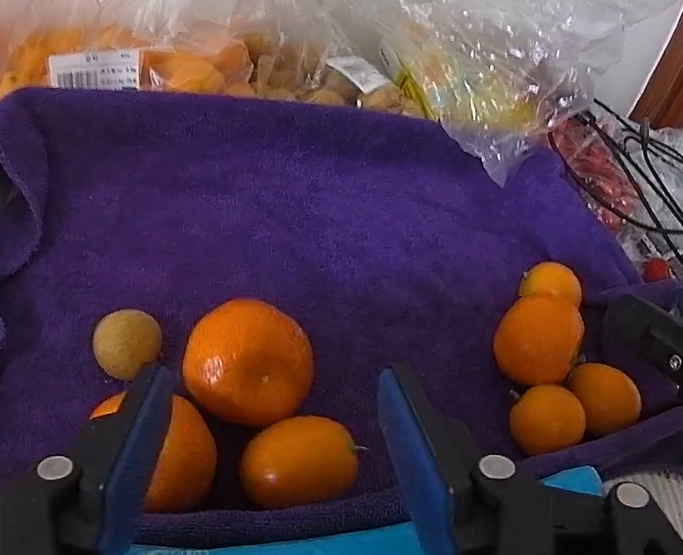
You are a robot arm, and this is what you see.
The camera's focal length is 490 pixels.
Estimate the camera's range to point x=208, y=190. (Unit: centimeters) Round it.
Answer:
The depth is 24 centimeters.
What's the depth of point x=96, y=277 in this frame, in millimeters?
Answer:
Somewhere near 184 millimeters.
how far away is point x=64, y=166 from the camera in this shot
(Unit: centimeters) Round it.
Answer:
I'd say 21 centimeters.
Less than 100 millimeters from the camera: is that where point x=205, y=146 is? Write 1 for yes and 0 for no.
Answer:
0
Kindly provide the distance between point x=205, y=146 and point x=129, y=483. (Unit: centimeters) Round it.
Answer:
It comes to 20 centimeters.
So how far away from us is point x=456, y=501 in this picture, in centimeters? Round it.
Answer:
7 centimeters, roughly.
